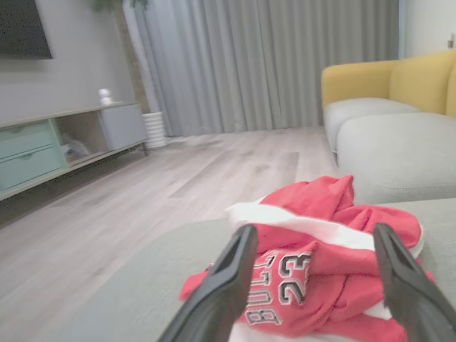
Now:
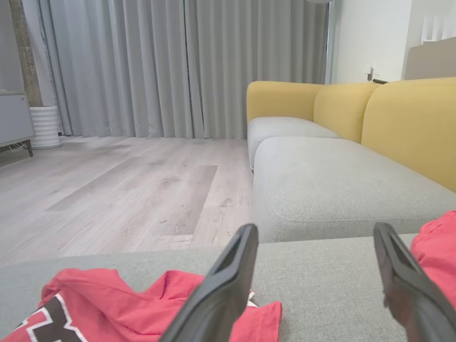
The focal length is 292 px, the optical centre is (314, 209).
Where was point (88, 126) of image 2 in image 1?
[186, 127]
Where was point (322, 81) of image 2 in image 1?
[396, 56]
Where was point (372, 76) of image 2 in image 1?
[454, 43]
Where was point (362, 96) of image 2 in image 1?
[445, 65]
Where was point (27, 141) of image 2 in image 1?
[142, 144]
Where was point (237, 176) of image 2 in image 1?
[319, 160]
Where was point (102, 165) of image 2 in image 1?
[203, 159]
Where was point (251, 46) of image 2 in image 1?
[322, 32]
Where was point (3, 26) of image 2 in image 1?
[116, 47]
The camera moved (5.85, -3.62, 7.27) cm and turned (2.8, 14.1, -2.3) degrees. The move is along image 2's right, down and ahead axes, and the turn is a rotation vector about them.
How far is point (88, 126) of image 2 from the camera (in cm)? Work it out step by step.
Match in image 1: (186, 127)
Lens distortion: too large to triangulate
Estimated depth ≈ 309.5 cm
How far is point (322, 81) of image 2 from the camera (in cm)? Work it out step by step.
Match in image 1: (396, 56)
Lens distortion: small
Corrected for the turn = (396, 56) rotated by (-2.8, -14.1, 2.3) degrees = (326, 81)
Parallax in x = 326 − 322 = 4 px, too small to triangulate
Estimated depth ≈ 349.0 cm
